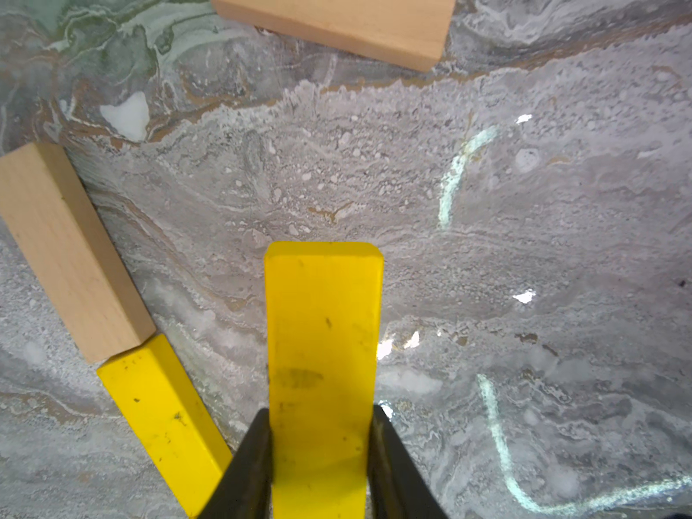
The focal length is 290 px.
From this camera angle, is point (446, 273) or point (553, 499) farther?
point (553, 499)

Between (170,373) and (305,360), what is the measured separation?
0.320ft

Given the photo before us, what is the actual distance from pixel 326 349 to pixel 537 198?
123 millimetres

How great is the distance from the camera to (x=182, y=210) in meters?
0.129

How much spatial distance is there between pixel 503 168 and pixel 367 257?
10.0 centimetres

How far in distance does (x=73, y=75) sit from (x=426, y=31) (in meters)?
0.145

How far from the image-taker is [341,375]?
0.079 metres

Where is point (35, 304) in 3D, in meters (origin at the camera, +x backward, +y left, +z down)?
(-0.132, 0.156, 0.021)

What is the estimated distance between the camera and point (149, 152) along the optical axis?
12.2 cm

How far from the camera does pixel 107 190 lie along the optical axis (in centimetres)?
12.4

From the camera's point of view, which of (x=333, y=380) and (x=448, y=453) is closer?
(x=333, y=380)

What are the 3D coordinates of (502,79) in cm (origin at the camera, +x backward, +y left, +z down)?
(-12.9, -6.6, -7.2)

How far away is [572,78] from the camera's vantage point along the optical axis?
131mm

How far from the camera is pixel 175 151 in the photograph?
0.123 m

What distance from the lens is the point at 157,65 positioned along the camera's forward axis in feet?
0.376

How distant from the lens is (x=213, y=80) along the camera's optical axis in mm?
118

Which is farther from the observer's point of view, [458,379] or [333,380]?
[458,379]
